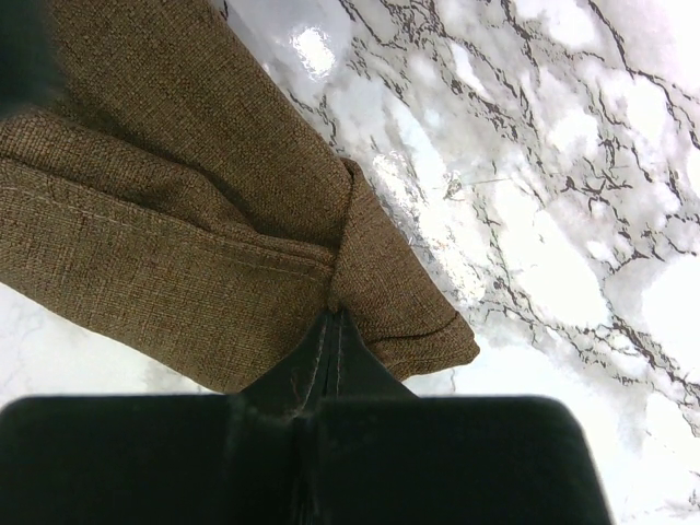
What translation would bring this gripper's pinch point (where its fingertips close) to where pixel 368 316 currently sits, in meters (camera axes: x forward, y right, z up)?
(-0.005, 0.011, 0.002)

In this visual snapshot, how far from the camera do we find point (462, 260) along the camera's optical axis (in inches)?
6.29

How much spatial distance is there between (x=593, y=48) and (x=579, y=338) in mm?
108

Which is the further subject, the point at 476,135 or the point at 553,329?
the point at 553,329

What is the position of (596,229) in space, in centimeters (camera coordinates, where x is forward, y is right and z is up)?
(16.0, 9.2, 1.3)

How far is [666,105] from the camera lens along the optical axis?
14.9 cm

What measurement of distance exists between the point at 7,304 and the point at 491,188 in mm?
178

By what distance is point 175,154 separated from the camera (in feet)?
0.424

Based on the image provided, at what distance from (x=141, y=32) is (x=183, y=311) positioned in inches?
3.18

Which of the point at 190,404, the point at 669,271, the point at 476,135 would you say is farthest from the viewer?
the point at 669,271

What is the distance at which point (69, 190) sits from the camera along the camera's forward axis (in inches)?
4.58

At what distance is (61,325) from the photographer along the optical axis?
0.511ft

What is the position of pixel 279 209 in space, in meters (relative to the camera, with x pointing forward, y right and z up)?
(0.137, -0.023, 0.018)

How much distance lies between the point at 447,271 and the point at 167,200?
0.099 metres

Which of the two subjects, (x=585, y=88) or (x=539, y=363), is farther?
(x=539, y=363)

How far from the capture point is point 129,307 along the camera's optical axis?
0.130 m

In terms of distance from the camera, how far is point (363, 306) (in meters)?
0.143

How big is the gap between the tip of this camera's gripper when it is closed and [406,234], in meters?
0.040

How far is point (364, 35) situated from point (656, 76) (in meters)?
0.101

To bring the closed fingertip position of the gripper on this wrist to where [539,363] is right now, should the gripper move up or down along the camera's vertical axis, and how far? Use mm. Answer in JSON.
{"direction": "down", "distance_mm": 21}

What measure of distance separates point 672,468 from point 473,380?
0.374 feet

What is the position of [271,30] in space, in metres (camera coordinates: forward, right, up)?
(0.132, -0.025, 0.073)

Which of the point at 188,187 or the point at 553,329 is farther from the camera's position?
the point at 553,329

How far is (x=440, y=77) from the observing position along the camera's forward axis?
0.460ft

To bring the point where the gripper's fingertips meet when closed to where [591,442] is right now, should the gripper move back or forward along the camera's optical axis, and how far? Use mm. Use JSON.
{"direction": "forward", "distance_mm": 42}

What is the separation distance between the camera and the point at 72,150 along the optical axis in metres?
0.116

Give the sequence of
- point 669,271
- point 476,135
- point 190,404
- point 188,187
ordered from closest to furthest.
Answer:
1. point 190,404
2. point 188,187
3. point 476,135
4. point 669,271
